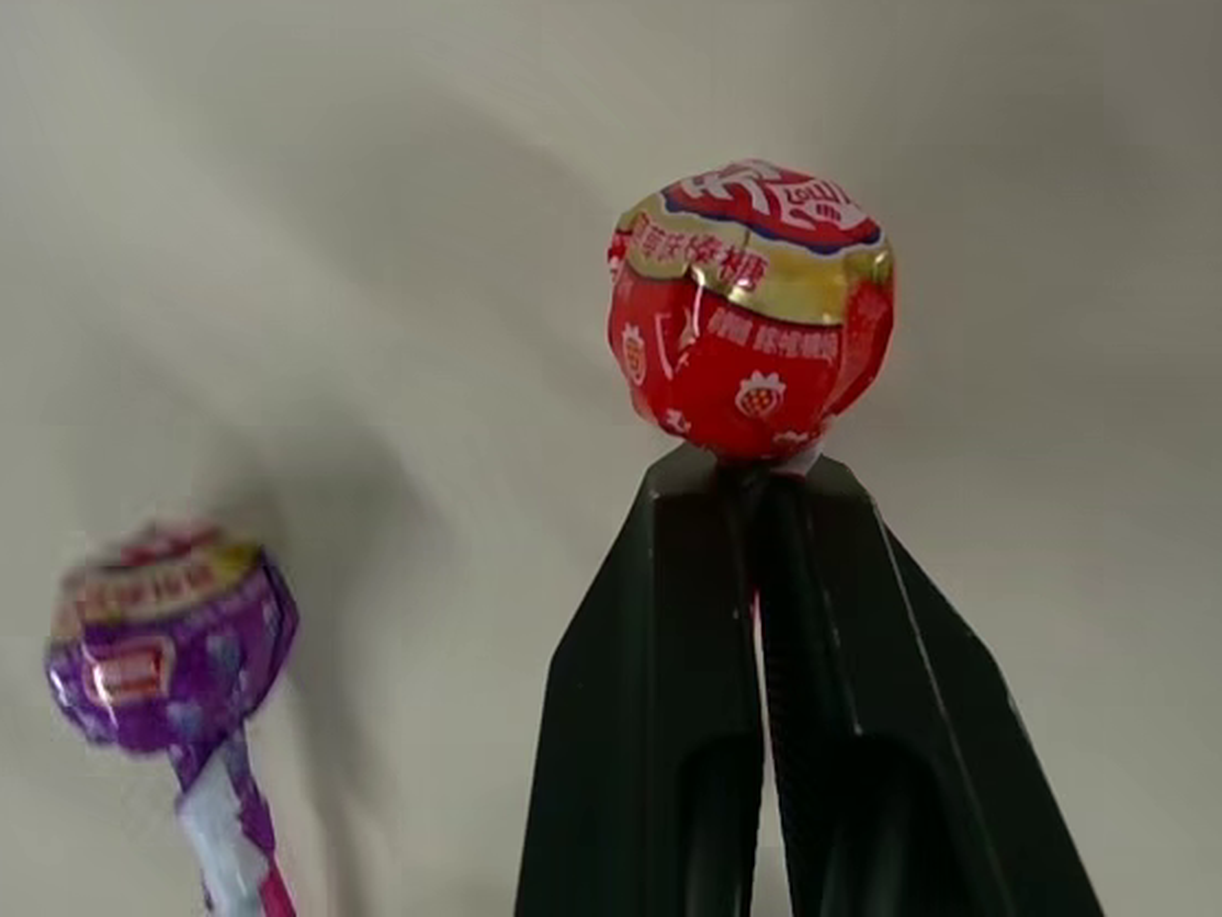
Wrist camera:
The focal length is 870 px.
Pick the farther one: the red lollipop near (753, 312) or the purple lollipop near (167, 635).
purple lollipop
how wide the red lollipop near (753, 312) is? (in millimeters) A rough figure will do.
27
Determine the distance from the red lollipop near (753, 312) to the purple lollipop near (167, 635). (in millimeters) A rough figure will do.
99
